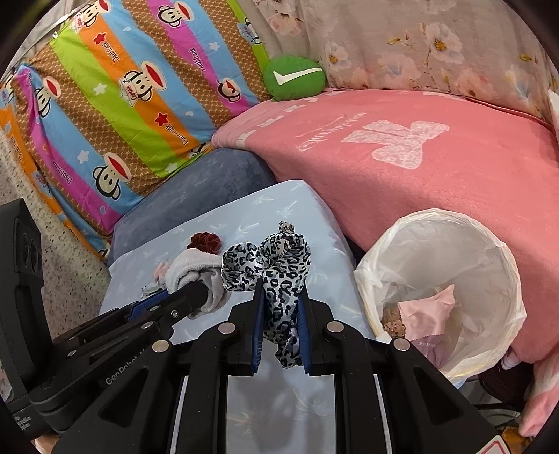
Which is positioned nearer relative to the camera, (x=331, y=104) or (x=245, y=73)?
(x=331, y=104)

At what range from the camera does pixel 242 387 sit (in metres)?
0.221

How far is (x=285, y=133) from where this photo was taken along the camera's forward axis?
648mm

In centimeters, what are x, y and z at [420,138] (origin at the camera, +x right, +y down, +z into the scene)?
(32.2, -22.3, 38.8)

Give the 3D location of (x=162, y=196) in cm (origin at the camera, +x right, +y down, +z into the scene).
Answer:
(-52.3, -17.1, 84.7)

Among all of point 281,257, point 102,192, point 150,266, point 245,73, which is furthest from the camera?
point 245,73

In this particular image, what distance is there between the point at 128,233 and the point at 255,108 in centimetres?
89.4

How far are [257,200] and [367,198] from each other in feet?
0.820

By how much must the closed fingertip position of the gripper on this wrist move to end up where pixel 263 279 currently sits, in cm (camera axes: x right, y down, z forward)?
(-1.1, -1.3, -1.6)

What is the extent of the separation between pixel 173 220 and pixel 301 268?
27.20 inches

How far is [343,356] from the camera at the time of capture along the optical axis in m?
0.062

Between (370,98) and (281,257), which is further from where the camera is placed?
(370,98)

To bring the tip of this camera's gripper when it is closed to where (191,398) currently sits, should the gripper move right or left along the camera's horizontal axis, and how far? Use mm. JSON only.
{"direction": "left", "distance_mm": 26}

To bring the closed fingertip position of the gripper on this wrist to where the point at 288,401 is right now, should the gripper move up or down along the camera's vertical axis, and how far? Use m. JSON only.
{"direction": "down", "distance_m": 0.154}

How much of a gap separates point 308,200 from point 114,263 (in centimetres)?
68.6

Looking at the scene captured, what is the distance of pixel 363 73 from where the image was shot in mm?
789

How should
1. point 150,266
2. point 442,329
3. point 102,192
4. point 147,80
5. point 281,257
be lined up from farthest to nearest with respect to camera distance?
point 102,192 → point 147,80 → point 150,266 → point 442,329 → point 281,257

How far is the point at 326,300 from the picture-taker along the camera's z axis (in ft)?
0.900

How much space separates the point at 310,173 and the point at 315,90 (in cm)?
79.6

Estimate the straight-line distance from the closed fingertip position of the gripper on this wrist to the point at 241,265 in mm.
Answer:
31

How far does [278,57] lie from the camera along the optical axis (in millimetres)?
967

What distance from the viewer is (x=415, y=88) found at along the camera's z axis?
2.112ft

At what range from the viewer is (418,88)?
0.630 metres

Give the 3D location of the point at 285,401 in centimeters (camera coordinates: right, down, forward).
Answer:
(0.5, 19.1, 19.5)

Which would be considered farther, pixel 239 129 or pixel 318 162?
pixel 239 129

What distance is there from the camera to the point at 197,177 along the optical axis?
83.2cm

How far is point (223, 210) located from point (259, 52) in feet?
3.485
